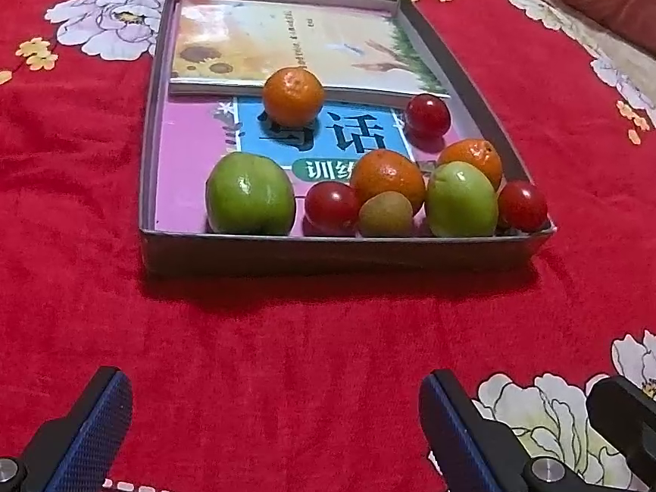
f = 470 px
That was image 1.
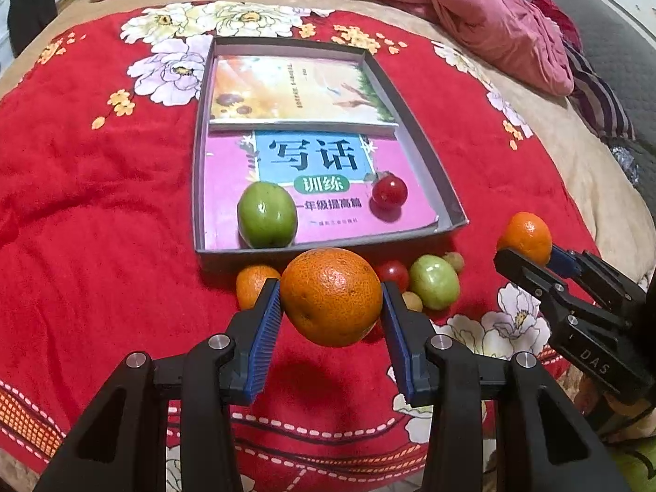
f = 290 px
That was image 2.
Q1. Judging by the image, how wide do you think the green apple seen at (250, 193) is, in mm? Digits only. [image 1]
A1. 42

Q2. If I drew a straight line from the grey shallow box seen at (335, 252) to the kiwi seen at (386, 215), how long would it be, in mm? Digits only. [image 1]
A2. 30

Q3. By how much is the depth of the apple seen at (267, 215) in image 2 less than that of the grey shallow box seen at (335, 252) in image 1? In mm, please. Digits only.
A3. 31

